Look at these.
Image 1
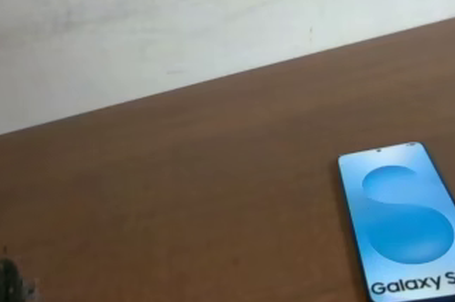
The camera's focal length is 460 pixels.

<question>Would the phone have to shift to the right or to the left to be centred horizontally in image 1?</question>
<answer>left</answer>
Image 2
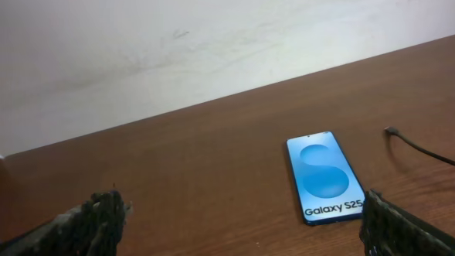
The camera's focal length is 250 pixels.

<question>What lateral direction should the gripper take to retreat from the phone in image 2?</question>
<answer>left</answer>
